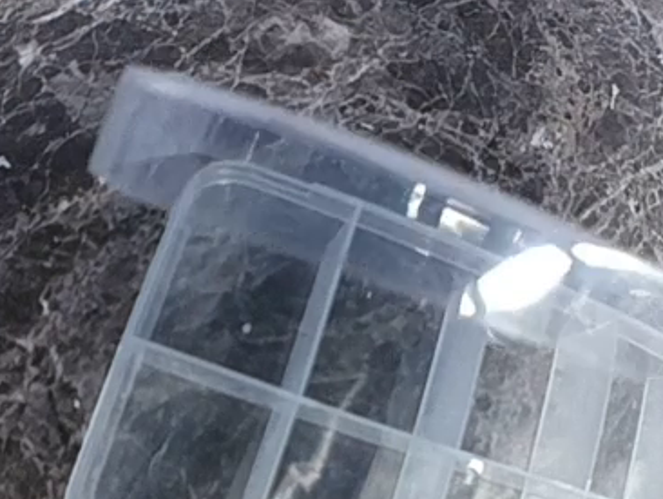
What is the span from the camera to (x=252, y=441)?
0.322 ft

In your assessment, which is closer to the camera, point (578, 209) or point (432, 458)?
point (432, 458)

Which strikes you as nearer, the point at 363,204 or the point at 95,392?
the point at 95,392

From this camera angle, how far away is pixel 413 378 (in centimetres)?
10.8

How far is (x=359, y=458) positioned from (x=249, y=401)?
0.83 inches

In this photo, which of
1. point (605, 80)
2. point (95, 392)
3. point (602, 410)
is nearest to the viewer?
point (95, 392)

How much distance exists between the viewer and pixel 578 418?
11.4 centimetres

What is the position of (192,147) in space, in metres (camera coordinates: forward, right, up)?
(0.111, -0.025, 0.019)

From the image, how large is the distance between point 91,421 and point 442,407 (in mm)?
61

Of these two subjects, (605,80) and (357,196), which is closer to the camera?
(357,196)

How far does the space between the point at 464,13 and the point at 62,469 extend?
0.130 m

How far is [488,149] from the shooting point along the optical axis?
12.9 cm

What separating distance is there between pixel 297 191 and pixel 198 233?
0.066ft

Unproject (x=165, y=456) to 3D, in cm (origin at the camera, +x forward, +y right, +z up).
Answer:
(9.4, -2.7, -3.3)

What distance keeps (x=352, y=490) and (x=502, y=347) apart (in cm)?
3.9

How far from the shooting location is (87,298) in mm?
100

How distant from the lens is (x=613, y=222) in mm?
132

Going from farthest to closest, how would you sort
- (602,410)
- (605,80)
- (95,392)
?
1. (605,80)
2. (602,410)
3. (95,392)

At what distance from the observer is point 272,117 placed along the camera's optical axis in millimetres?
118

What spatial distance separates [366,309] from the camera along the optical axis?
110mm

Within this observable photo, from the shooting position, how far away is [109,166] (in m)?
0.109

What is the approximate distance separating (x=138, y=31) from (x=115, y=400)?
0.243ft

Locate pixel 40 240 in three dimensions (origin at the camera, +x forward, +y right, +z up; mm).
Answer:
(101, -51, 2)
